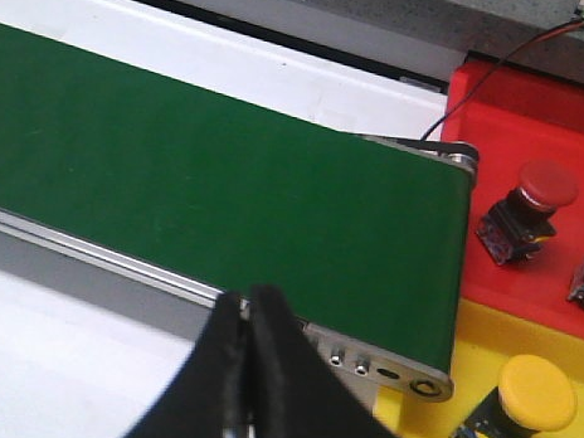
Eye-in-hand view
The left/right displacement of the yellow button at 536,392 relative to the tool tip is 6 inches to the right.
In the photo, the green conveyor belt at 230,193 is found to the left of the gripper.
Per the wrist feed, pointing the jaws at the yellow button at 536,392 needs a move down.
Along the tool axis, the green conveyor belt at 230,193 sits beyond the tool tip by 10 inches.
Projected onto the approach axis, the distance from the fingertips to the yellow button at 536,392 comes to 6 inches.
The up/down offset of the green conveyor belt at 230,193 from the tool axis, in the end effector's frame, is 3 inches down.
